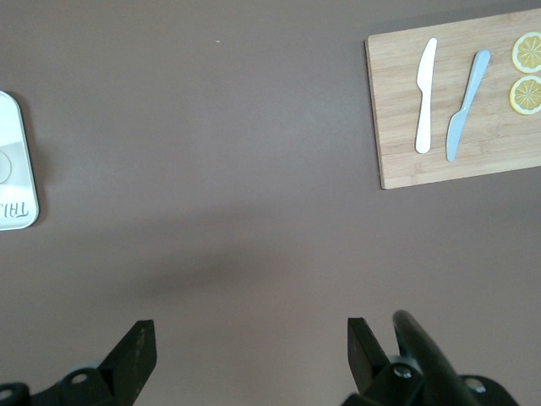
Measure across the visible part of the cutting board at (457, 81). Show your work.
Physical size ≈ 24.0 cm
Edges: (449, 23), (472, 176)
Size in the image = √((472 - 449)² + (176 - 23)²) = 155 px
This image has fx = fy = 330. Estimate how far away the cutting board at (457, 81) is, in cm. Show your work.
Depth = focal length · physical size / size in the image = 330 · 24.0 / 155 = 51.1 cm
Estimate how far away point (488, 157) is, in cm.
52.4
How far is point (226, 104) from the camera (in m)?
0.520
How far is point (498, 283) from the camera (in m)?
0.565
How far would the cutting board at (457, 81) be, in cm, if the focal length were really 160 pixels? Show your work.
Depth = focal length · physical size / size in the image = 160 · 24.0 / 155 = 24.8 cm
